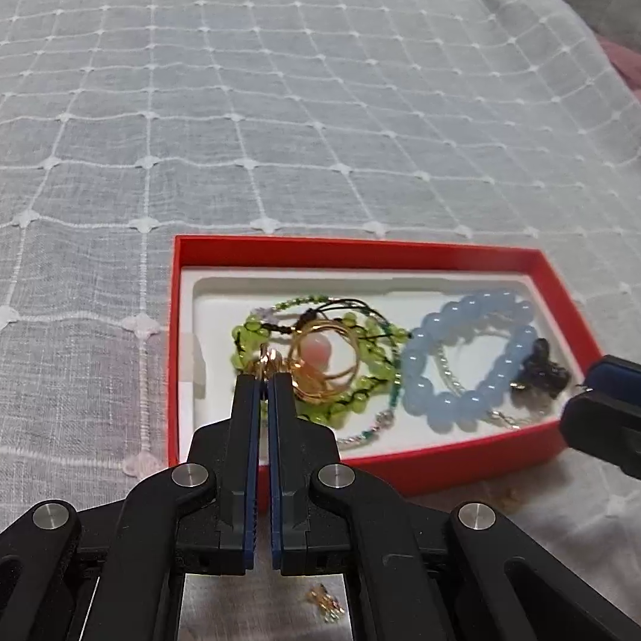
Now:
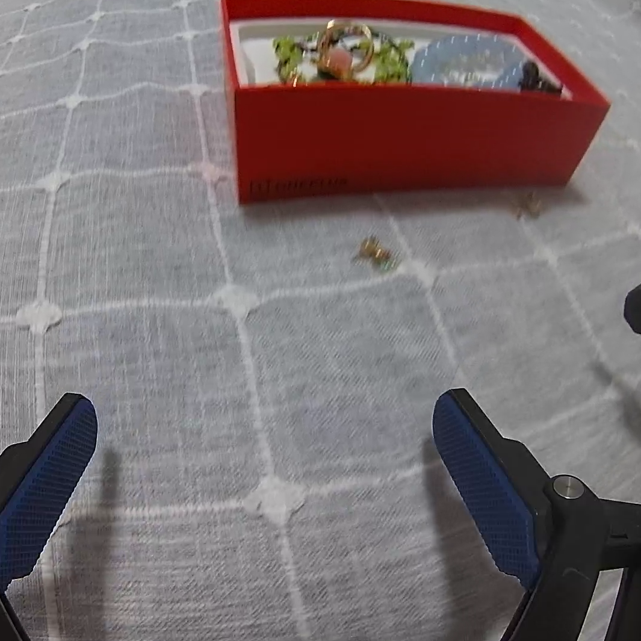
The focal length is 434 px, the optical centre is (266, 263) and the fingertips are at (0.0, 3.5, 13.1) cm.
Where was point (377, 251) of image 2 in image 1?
[324, 600]
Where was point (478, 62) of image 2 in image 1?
[481, 323]
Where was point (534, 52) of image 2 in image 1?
[544, 296]
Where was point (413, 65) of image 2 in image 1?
[405, 355]
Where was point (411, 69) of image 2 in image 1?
[401, 363]
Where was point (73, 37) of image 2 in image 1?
[18, 197]
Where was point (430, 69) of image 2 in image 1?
[424, 350]
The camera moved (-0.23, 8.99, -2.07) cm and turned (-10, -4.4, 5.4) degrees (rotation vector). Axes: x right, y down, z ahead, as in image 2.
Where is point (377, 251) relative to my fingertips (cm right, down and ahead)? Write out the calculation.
In image 1: (324, 600)
Lens distortion: too large to triangulate
Depth by eye ~ 15.3 cm
Right of the camera = (x - centre x) * depth / focal length = (377 - 266) * 15.3 / 434 = 3.9 cm
Down from the camera = (y - centre y) * depth / focal length = (251 - 263) * 15.3 / 434 = -0.4 cm
Offset = (right, down, depth) - fingertips = (3.9, -0.4, 15.3) - (0.0, 3.5, 13.1) = (3.9, -3.9, 2.2) cm
Between the fingers? no
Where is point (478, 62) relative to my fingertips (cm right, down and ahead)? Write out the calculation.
In image 1: (481, 323)
Lens distortion: too large to triangulate
Depth by eye ~ 17.6 cm
Right of the camera ~ 10.3 cm
Down from the camera ~ -9.8 cm
Offset = (right, down, depth) - fingertips = (10.3, -9.8, 17.6) - (0.0, 3.5, 13.1) = (10.3, -13.3, 4.5) cm
Between the fingers? no
